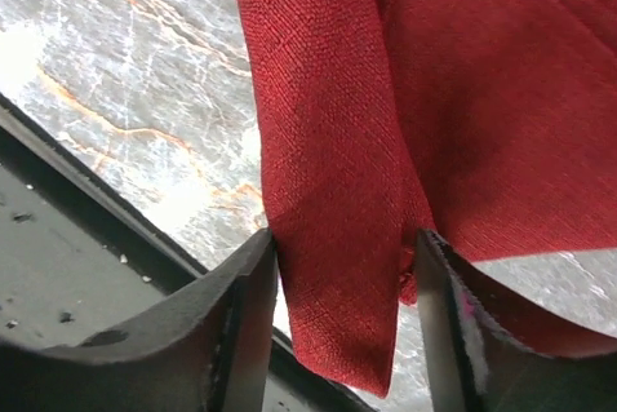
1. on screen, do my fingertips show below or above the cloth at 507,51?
below
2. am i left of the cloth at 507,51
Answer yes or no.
yes
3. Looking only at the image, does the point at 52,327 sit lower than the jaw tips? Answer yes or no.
yes
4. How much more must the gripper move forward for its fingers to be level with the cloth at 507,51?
3.4 centimeters
